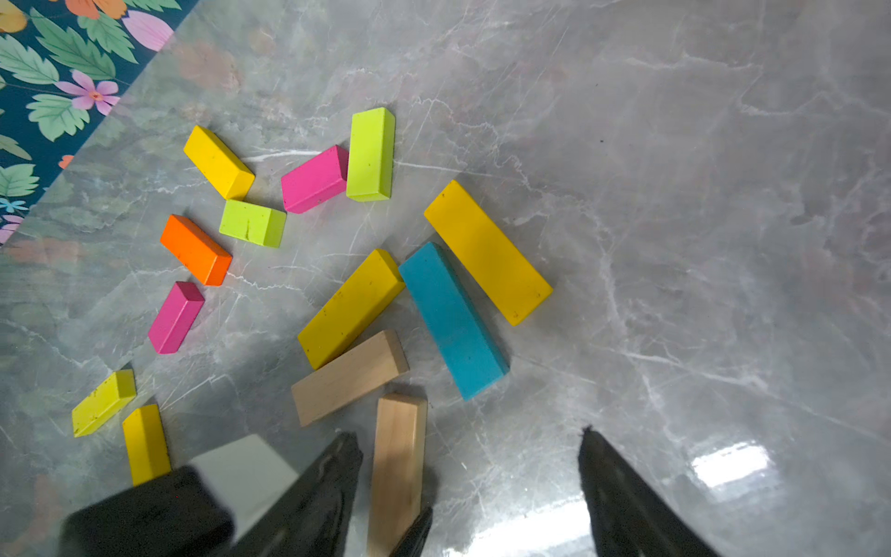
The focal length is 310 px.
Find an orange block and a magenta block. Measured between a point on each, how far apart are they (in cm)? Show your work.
Orange block: pixel (195, 250), depth ~ 29.2 cm
Magenta block: pixel (313, 179), depth ~ 24.5 cm
Difference across the image ~ 14.1 cm
Depth difference = 29.2 - 24.5 = 4.7 cm
Total distance = sqrt(difference across the image**2 + depth difference**2) = sqrt(14.1**2 + 4.7**2) = 14.9 cm
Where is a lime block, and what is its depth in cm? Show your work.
Pixel: (370, 154)
Edge pixels: (368, 201), (375, 108)
Apparent span = sqrt((375 - 368)**2 + (201 - 108)**2) = 93 px
Real span ~ 6.5 cm
Distance from the camera = focal length * real span / apparent span = 310 * 6.5 / 93 = 21.7 cm
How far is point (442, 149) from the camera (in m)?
0.220
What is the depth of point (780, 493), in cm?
13.9
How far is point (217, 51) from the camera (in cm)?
33.8
